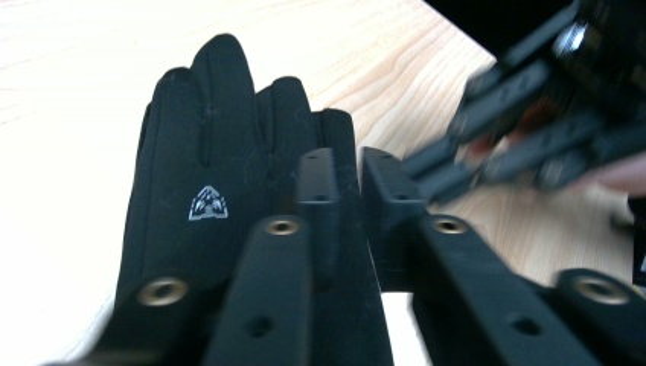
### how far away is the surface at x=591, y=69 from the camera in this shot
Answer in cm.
about 13.3 centimetres

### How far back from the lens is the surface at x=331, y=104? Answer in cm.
about 22.8 centimetres

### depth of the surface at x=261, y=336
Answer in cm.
about 5.2 centimetres

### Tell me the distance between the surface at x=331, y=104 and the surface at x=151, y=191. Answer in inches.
about 5.2 inches

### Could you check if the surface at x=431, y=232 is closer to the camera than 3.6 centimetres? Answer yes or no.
no

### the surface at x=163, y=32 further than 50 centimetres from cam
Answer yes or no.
no

